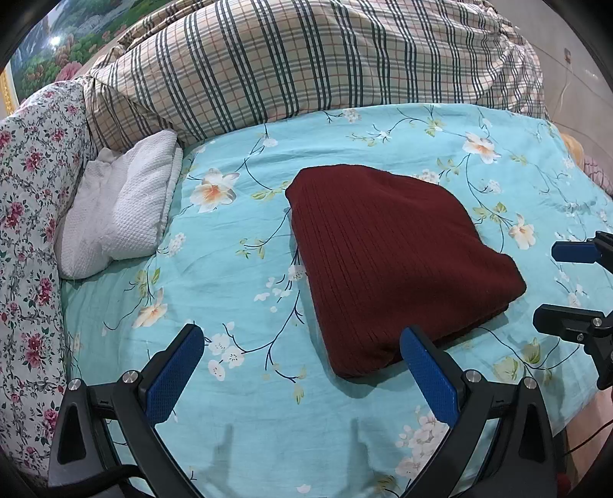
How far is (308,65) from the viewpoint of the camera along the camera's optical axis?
15.42 inches

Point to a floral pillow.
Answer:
[27, 215]

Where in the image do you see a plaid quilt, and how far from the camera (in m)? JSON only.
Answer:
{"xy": [307, 65], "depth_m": 0.393}

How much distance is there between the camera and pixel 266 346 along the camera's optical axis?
24.3 centimetres

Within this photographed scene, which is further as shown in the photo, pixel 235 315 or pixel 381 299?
pixel 235 315

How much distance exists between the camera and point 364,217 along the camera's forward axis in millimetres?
241

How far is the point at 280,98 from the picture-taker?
0.460 meters

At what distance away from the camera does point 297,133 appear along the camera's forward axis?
470 millimetres

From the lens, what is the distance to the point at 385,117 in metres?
0.453

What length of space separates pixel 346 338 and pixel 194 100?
0.558 m

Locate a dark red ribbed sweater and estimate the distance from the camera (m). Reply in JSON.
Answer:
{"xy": [386, 261], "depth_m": 0.200}

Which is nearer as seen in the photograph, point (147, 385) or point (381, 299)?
point (147, 385)

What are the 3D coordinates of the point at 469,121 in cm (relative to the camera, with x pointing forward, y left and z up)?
(42.4, -44.1, 35.6)

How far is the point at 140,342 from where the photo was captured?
0.255 meters

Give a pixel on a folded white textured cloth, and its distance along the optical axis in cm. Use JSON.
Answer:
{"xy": [119, 215], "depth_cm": 32.6}

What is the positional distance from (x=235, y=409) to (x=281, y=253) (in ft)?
0.663

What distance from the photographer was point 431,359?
78 mm

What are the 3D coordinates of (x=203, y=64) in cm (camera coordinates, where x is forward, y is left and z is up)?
(35.2, 21.4, 41.8)

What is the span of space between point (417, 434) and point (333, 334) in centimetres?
13.4

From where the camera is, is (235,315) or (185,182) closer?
(235,315)

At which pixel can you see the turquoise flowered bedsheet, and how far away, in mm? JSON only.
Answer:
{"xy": [230, 268], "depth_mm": 313}

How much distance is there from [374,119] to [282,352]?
0.505m
